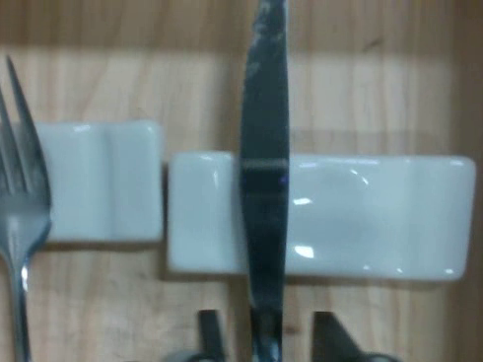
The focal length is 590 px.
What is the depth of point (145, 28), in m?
0.243
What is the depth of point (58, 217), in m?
0.225
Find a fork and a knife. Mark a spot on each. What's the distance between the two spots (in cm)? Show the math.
Fork: at (4, 207), depth ≈ 22.3 cm
Knife: at (262, 197), depth ≈ 21.7 cm
Difference in the image plane ≈ 9.5 cm
Depth difference = 22.3 - 21.7 = 0.6 cm
Straight-line distance = √(difference in the image plane² + depth difference²) = √(9.5² + 0.6²) = 9.5 cm
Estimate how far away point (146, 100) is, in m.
0.242
